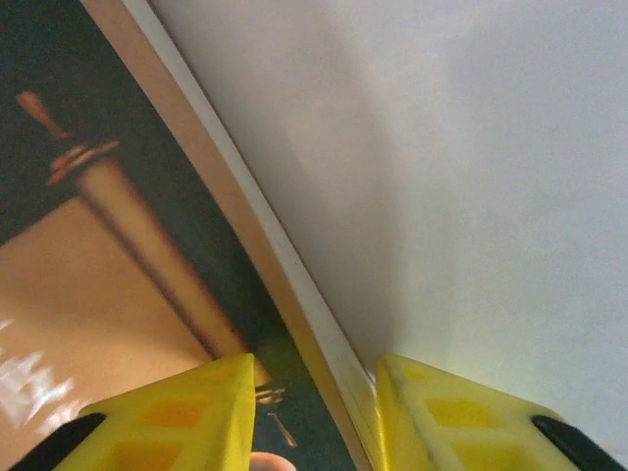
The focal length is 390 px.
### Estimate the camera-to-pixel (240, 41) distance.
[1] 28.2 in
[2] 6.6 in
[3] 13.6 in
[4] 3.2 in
4

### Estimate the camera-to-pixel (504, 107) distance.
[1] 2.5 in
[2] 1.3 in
1

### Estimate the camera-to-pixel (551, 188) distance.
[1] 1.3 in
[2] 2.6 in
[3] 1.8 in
2

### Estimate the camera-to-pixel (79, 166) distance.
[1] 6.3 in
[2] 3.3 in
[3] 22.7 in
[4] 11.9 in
2

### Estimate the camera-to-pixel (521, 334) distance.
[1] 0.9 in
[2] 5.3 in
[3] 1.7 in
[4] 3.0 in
4

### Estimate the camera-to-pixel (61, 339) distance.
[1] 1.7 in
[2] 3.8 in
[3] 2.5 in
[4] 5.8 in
2

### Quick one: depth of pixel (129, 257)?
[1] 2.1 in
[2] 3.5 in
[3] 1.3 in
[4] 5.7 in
2

